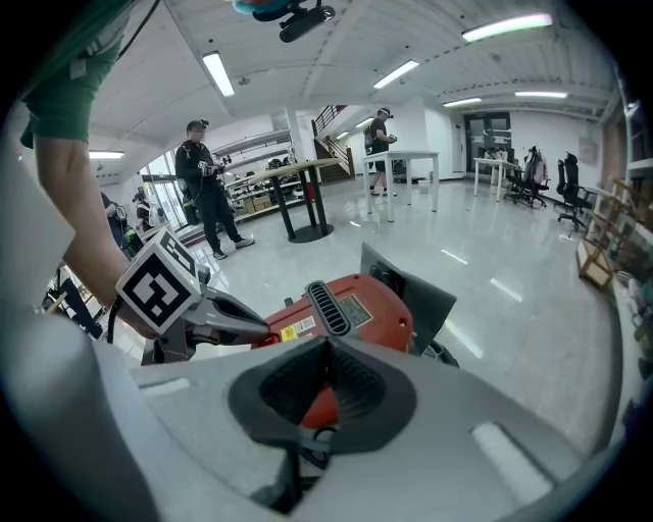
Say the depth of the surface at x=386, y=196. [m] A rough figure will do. approximately 2.94 meters
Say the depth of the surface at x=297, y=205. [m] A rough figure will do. approximately 3.77 meters
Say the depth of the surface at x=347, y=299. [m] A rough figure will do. approximately 0.23 meters
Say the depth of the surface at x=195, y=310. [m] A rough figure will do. approximately 0.14 meters
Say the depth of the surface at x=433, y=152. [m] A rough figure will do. approximately 1.33 meters
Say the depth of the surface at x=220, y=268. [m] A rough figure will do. approximately 1.50 meters
